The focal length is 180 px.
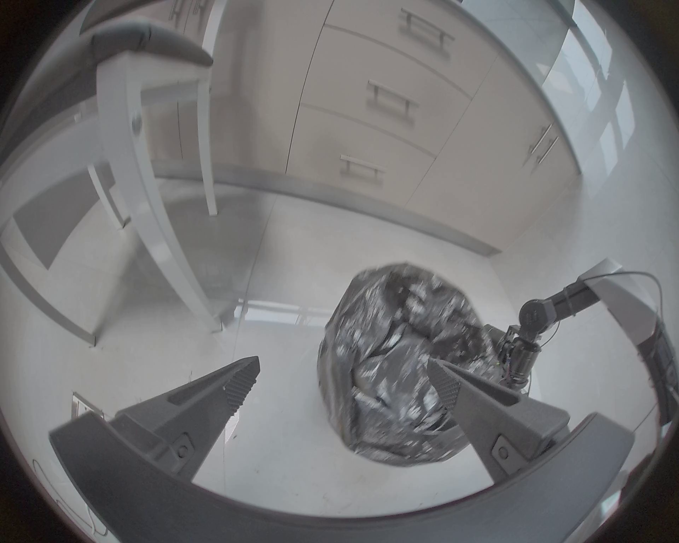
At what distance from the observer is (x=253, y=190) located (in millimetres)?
629

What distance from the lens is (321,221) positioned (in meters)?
0.642

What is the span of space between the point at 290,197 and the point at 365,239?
0.334 meters

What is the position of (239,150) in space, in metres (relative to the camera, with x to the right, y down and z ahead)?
(-0.313, -0.382, 0.465)

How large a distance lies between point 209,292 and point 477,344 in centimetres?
53.4

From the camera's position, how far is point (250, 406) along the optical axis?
0.892ft

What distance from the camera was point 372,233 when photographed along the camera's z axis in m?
0.695

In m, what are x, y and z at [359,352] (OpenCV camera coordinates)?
(0.018, 0.070, 0.149)

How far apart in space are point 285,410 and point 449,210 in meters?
0.858

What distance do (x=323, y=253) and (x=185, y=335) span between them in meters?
0.419

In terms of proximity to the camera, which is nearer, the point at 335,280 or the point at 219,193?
the point at 335,280

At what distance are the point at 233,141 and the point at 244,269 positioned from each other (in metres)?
0.405

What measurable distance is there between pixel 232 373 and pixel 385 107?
61.9 cm

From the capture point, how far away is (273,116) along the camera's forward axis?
0.398 meters

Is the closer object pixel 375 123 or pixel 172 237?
pixel 172 237

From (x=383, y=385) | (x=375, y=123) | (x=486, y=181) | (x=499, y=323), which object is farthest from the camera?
(x=499, y=323)

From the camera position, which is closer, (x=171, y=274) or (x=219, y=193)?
(x=171, y=274)

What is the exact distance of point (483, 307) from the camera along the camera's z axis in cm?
67.9

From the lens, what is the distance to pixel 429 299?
219 millimetres

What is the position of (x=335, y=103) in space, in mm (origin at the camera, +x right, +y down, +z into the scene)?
(-11, -455, 382)

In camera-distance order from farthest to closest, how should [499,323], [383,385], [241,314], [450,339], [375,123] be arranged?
[499,323], [375,123], [241,314], [450,339], [383,385]

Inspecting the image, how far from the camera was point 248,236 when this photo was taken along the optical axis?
1.643 feet

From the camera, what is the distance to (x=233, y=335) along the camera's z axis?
1.112 feet
